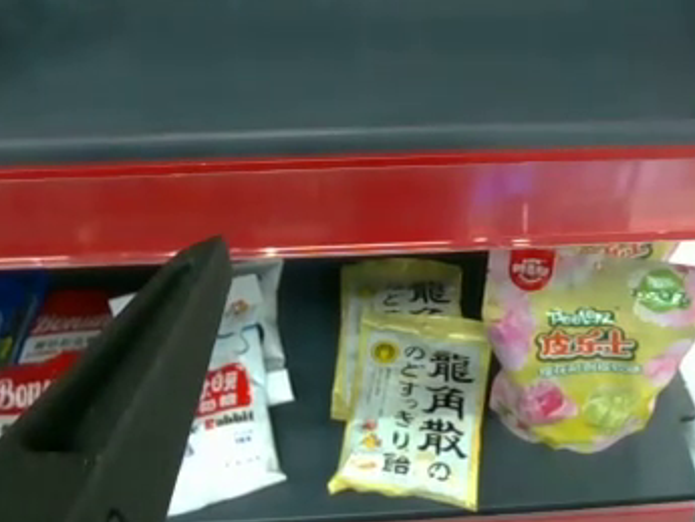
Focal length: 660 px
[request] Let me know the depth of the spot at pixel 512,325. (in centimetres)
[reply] Approx. 52.7 centimetres.
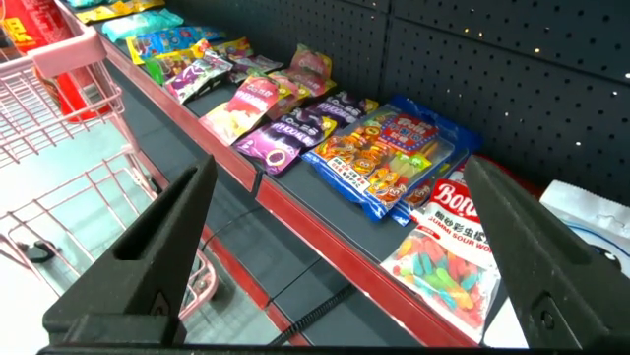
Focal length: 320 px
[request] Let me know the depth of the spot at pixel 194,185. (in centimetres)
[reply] Approx. 10.7 centimetres.
